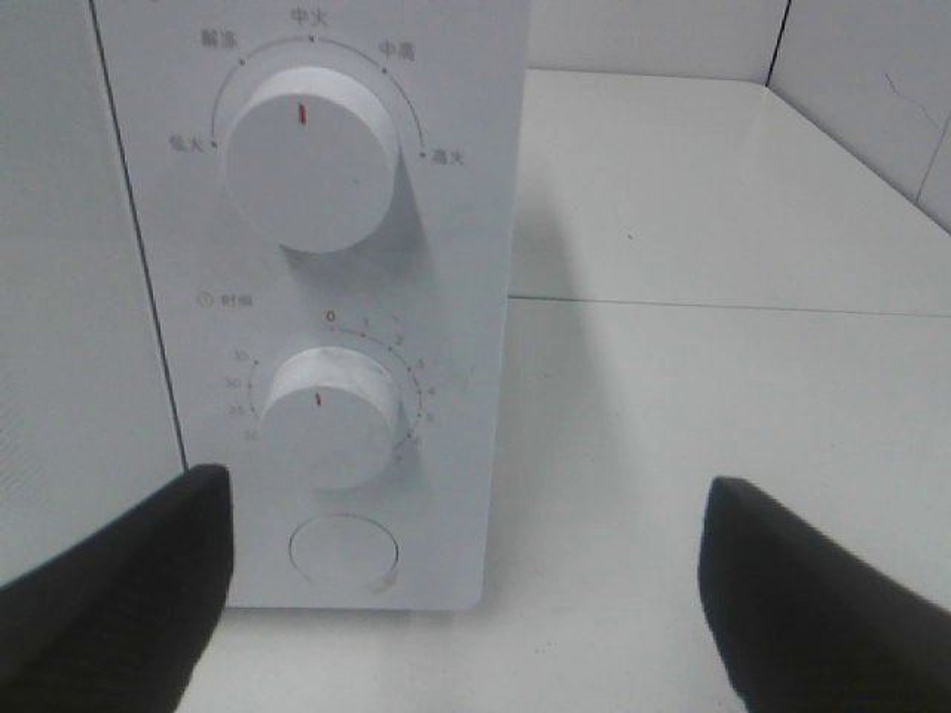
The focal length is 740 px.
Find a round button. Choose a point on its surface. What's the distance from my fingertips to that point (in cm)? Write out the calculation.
Where the fingertips would meet: pixel (477, 523), depth ≈ 12.0 cm
Round button: pixel (343, 554), depth ≈ 23.7 cm
Forward = object depth - fingertip depth = 23.7 - 12.0 = 11.7 cm
Right of the fingertips ≈ -4.2 cm
Down from the fingertips ≈ 4.0 cm
Total distance = √(forward² + right² + down²) = √(11.7² + (-4.2)² + 4.0²) = 13.1 cm
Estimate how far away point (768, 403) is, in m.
0.396
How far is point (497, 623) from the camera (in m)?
0.269
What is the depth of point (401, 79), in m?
0.160
